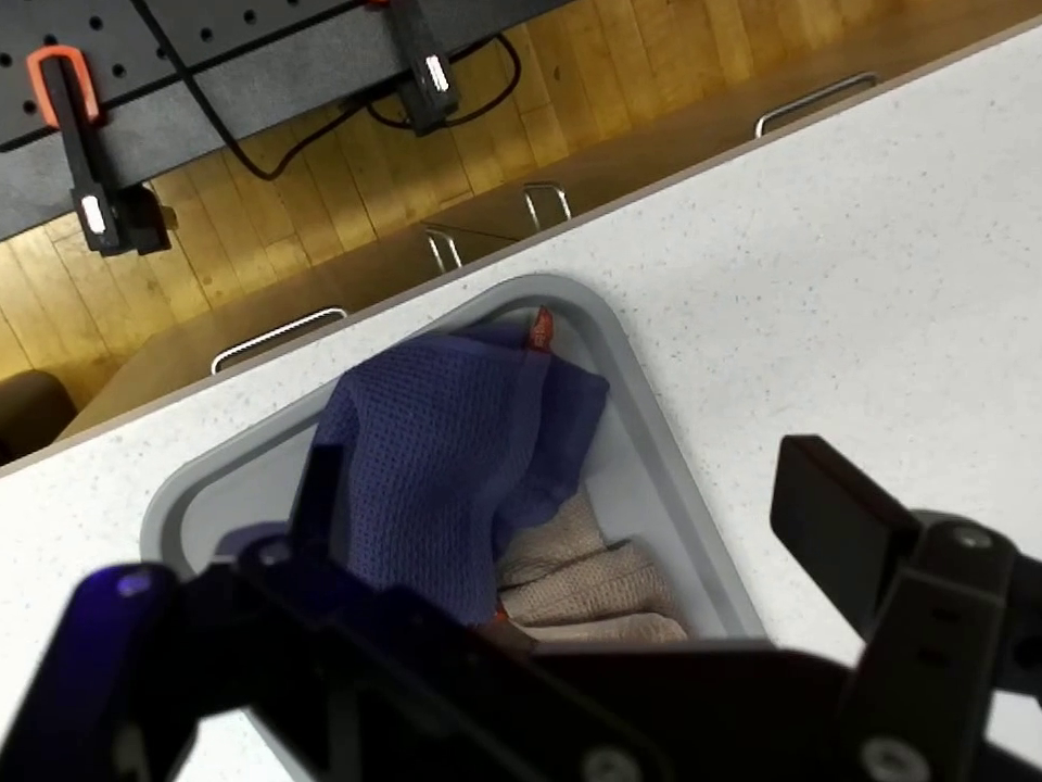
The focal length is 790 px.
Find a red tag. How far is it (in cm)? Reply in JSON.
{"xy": [543, 332], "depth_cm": 41.7}
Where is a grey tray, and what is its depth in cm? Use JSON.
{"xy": [229, 490], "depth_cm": 45.3}
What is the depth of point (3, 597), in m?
0.45
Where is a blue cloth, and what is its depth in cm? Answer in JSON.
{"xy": [461, 416], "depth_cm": 40.1}
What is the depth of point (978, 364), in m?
0.52
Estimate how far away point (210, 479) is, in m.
0.44
